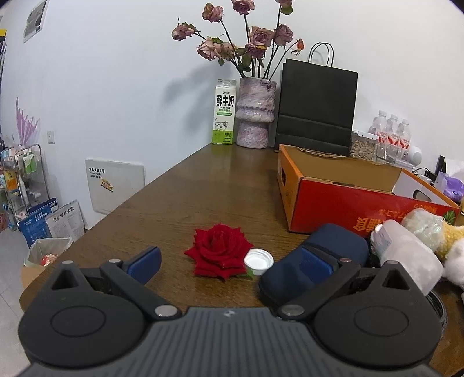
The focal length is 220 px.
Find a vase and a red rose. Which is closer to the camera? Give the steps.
Vase: pixel (257, 93), depth ≈ 65.2 cm
Red rose: pixel (219, 249), depth ≈ 18.9 cm
Depths: 18.9 < 65.2
Answer: red rose
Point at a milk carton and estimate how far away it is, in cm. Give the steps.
Location: (226, 88)
Opposite edges: (214, 111), (235, 112)
Size in the image = √((235 - 214)² + (112 - 111)²) = 21 px
True size ≈ 7.2 cm
Distance from the camera = focal length × true size / size in the image = 220 × 7.2 / 21 = 75.4 cm
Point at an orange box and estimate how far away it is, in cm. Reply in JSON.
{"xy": [348, 192], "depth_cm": 23.9}
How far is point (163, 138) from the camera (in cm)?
91.5
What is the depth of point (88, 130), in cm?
97.8
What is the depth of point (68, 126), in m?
0.996
